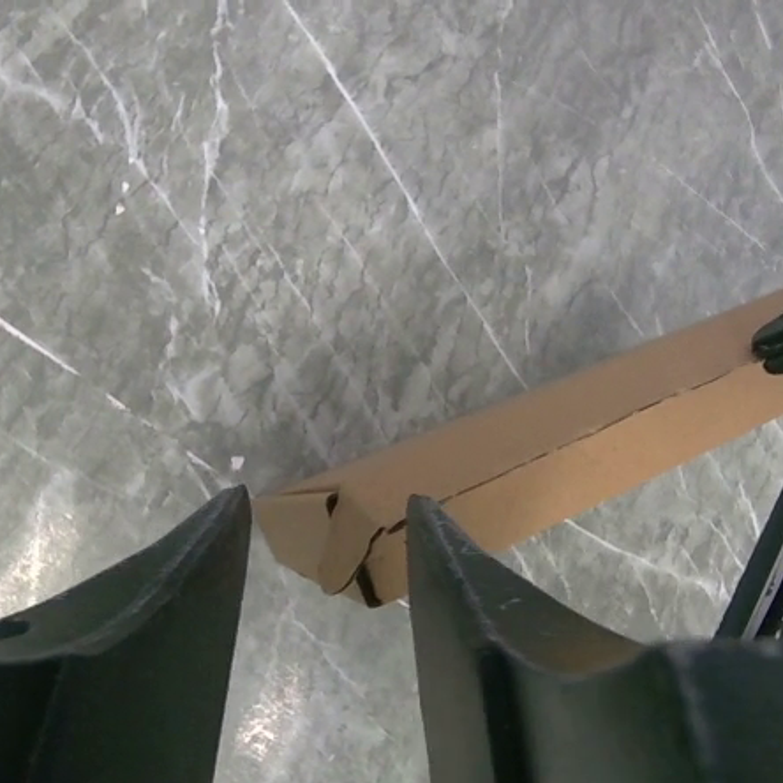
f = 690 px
Is the plain brown corrugated cardboard box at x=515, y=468 leftwards compared to the claw?
No.
Camera-to-plain brown corrugated cardboard box range?
Roughly 17.8 centimetres.
